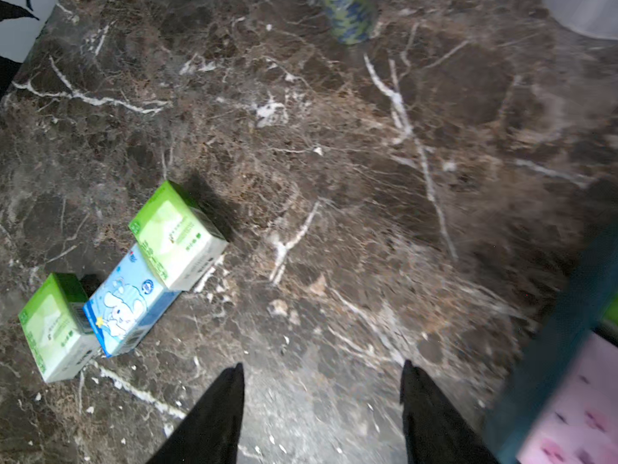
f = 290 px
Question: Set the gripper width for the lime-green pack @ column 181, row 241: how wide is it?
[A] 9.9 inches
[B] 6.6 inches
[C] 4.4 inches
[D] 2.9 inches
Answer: D

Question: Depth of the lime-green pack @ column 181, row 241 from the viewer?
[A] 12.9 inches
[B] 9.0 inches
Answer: B

